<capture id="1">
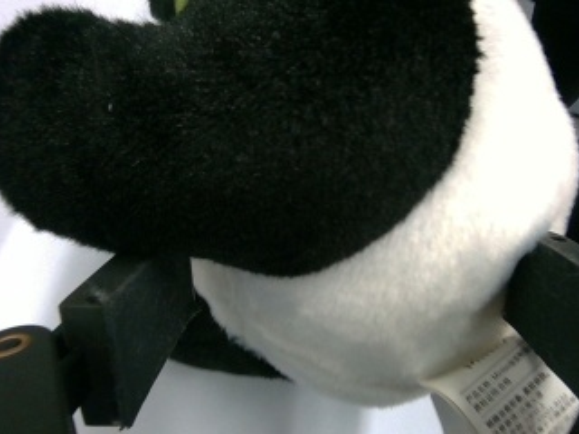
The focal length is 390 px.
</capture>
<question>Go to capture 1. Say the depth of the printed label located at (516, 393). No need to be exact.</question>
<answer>8 centimeters</answer>
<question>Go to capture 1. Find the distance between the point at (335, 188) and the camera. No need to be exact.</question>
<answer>7 centimeters</answer>
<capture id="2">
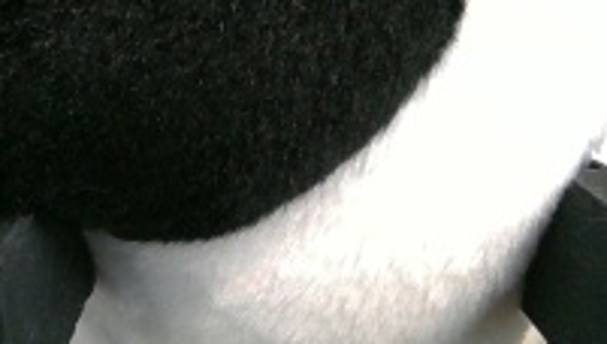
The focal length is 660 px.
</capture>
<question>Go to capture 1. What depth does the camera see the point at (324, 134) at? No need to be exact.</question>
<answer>7 centimeters</answer>
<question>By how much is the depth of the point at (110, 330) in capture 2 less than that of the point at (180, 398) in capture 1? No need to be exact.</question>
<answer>8 centimeters</answer>
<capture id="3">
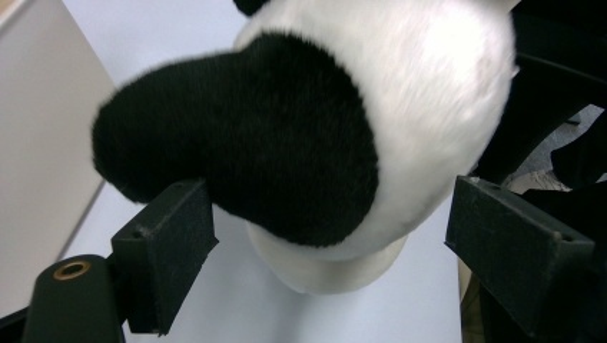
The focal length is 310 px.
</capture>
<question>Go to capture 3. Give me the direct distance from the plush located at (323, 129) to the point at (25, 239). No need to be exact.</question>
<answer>23 centimeters</answer>
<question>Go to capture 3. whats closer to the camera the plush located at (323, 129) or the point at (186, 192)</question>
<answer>the point at (186, 192)</answer>
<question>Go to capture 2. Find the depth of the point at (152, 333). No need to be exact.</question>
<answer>11 centimeters</answer>
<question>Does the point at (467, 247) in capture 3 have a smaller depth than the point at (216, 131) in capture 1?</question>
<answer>nope</answer>
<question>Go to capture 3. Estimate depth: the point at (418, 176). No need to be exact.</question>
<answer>11 centimeters</answer>
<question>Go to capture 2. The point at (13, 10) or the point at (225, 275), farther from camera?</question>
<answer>the point at (225, 275)</answer>
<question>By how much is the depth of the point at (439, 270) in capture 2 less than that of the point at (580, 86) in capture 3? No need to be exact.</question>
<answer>23 centimeters</answer>
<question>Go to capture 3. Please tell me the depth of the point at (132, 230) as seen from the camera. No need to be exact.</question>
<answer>7 centimeters</answer>
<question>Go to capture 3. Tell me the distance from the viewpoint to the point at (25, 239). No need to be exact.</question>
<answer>21 centimeters</answer>
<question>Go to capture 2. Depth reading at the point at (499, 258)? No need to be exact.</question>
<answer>9 centimeters</answer>
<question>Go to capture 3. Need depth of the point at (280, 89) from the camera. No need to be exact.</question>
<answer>10 centimeters</answer>
